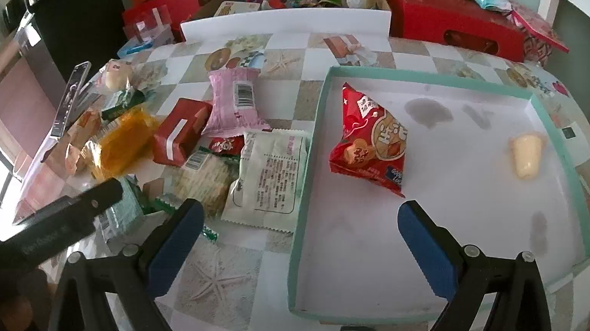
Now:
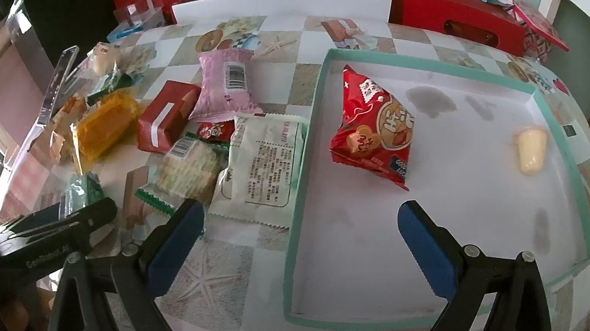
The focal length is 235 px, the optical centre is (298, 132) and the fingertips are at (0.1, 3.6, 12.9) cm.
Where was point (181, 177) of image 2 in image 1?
[196, 188]
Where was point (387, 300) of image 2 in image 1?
[387, 298]
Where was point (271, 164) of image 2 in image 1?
[278, 175]
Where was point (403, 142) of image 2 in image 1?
[397, 153]
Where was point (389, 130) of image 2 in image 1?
[383, 143]
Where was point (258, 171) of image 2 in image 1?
[266, 181]
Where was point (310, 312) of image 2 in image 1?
[314, 308]
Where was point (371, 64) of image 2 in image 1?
[370, 79]
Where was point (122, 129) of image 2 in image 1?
[140, 144]
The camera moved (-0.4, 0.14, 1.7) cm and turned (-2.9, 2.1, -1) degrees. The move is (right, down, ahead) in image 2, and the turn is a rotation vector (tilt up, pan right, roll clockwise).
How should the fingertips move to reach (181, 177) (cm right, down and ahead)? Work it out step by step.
Match in image 1: (196, 188)
Lens distortion: too large to triangulate
Depth ≈ 15.2 cm
Right of the camera ≈ -8.4 cm
Down from the camera ≈ 3.3 cm
Offset = (right, down, depth) − fingertips = (-8.4, 3.3, 15.2) − (0.1, 3.6, 12.9) = (-8.5, -0.3, 2.3) cm
Between the fingers? no
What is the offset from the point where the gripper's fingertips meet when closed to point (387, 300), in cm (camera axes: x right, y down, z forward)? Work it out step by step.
Match in image 1: (387, 298)
Lens distortion: noticeable, but triangulation still works here
Without the rotation = (387, 298) rotated by (2.9, -2.1, 1) degrees = (372, 280)
Parallax in y = 280 − 300 = -20 px
Pixels from centre = 280 − 132 = 148 px
Depth = (focal length × move down − pixels from centre × move ahead) / parallax = (235 × 0.14 − 148 × 1.7) / (-20) = (32.9 − 251.6) / (-20) = -218.7 / (-20) = 10.9 cm
Right of the camera ≈ 5.5 cm
Down from the camera ≈ 10.4 cm
Offset = (right, down, depth) − fingertips = (5.5, 10.4, 10.9) − (0.1, 3.6, 12.9) = (5.4, 6.8, -2.0) cm
Between the fingers? no
